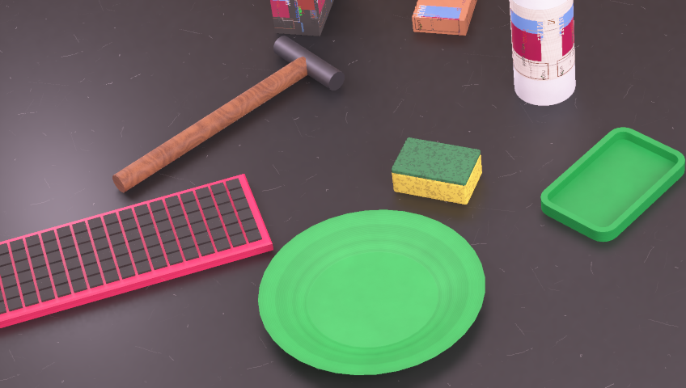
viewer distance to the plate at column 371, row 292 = 2.15 m
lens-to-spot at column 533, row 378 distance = 2.04 m
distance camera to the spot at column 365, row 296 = 2.15 m
